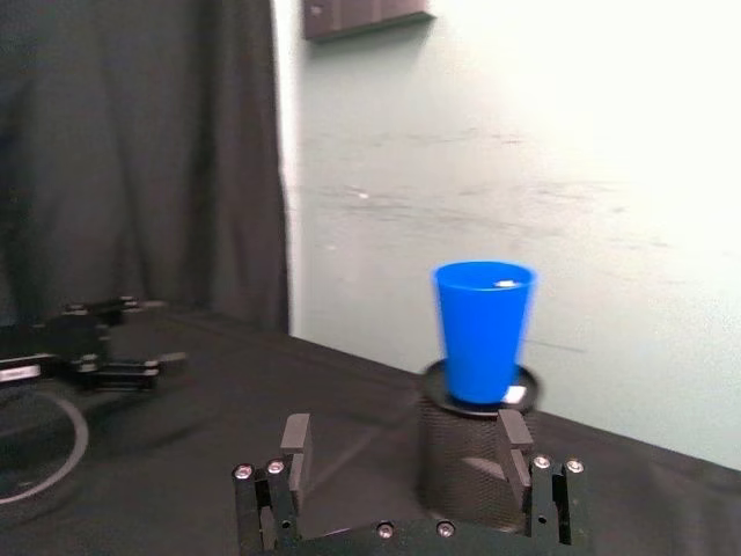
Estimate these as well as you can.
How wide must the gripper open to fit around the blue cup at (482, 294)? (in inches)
1.9
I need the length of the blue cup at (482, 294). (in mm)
96
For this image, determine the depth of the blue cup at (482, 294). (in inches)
10.3
